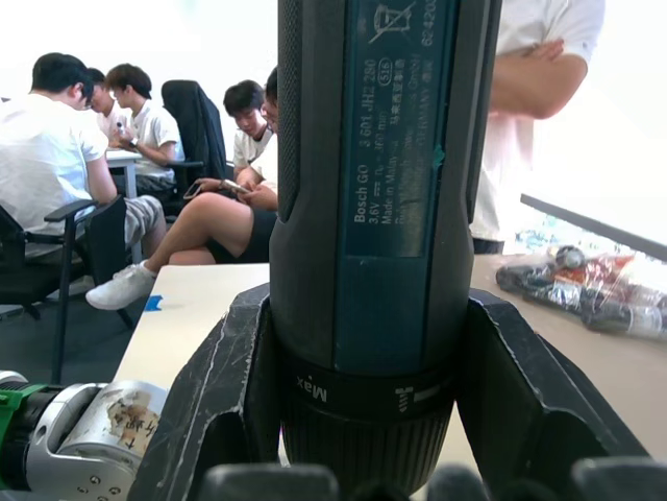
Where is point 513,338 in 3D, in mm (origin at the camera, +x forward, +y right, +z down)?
(65, 29, 15)

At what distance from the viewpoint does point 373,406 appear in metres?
0.071

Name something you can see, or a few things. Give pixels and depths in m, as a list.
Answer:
- screwdriver (365,209): 0.062 m

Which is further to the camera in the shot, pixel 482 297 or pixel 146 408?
pixel 146 408

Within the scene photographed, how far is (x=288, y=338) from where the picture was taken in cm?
7.2

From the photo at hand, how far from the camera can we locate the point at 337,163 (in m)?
0.061

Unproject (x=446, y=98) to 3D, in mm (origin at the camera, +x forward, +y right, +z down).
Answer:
(59, 16, -21)

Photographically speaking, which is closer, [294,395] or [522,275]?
[294,395]

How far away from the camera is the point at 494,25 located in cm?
6.2

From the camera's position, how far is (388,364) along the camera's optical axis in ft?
0.224

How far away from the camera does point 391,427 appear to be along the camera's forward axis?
73 mm

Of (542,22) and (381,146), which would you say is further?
(542,22)

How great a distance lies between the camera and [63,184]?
139.9 centimetres

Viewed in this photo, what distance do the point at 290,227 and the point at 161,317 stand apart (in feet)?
1.591

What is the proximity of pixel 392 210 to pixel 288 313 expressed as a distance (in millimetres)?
25

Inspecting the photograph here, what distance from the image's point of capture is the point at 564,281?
22.64 inches

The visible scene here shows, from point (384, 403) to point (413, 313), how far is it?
0.057 feet

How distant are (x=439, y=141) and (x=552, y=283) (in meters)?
0.594
